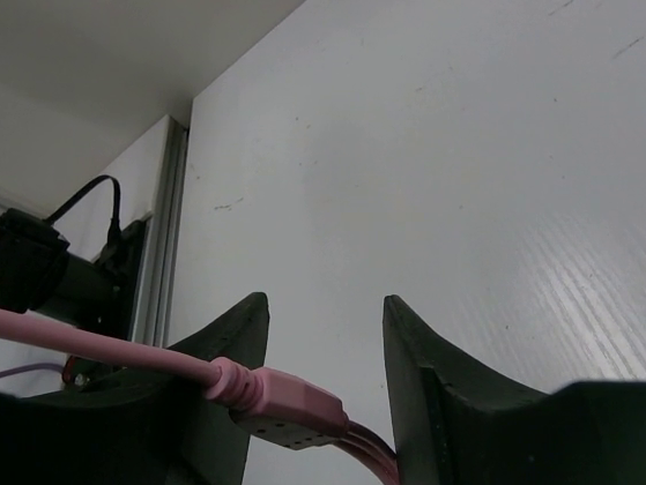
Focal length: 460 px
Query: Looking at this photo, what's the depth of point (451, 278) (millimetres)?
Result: 243
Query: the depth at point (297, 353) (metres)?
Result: 0.286
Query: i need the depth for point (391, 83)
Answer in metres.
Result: 0.362
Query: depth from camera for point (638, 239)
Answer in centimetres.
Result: 19.2
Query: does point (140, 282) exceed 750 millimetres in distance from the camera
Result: No
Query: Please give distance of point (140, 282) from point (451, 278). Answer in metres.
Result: 0.323
